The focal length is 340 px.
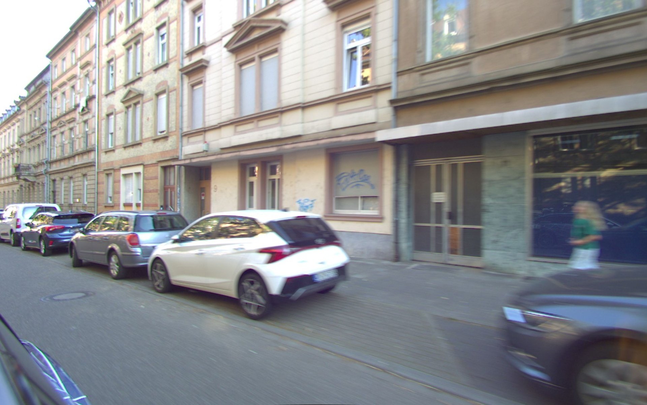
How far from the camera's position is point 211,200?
47.2ft

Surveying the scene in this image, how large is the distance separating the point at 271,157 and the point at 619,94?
9324mm

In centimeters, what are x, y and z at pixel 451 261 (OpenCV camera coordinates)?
(329, 143, 831)

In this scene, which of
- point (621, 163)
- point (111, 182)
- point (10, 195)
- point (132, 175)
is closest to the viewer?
point (621, 163)

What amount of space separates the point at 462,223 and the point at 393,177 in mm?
2034

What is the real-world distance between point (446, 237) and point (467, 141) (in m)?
2.32

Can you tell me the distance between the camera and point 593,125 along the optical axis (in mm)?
6341

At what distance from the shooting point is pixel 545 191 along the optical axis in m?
7.31

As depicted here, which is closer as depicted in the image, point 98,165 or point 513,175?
point 513,175

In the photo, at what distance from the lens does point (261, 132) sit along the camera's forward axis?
12.1 metres

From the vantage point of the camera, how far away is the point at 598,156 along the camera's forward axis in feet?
33.6

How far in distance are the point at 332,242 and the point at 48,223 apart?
1083cm

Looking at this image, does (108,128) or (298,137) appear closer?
(298,137)

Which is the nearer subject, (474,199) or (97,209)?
(474,199)

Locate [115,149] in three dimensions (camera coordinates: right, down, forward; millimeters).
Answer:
(-12658, -3127, 20942)

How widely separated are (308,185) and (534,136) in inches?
244

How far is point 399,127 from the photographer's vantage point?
8909mm

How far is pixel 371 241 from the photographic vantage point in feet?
30.1

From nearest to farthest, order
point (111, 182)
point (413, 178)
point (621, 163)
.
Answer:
point (413, 178) → point (621, 163) → point (111, 182)

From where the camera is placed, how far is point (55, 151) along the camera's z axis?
98.4ft

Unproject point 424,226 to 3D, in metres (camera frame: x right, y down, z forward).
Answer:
(2.77, 0.65, 8.77)

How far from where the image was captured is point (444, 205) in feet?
27.7

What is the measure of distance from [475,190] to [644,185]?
9.60 feet
